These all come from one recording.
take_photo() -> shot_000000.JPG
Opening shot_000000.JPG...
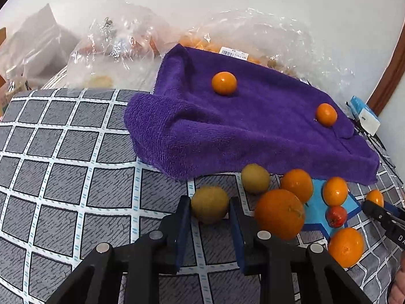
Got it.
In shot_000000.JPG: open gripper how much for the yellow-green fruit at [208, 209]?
2.4 cm.
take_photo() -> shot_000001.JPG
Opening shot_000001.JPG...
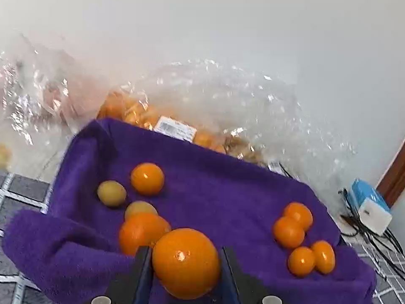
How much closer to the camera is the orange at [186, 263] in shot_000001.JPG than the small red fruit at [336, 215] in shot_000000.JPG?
2.9 cm.
